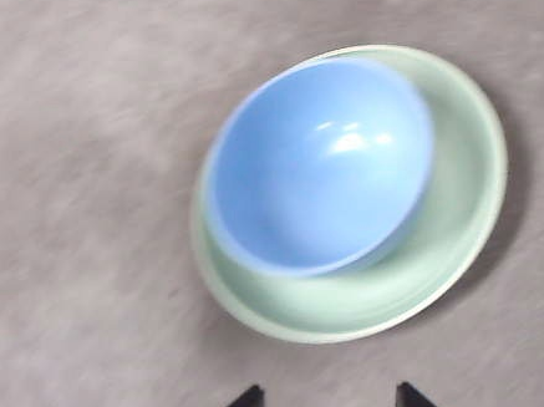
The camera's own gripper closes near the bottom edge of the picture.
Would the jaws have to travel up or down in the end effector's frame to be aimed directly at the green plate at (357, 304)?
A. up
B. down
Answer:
B
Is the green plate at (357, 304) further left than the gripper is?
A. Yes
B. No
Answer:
B
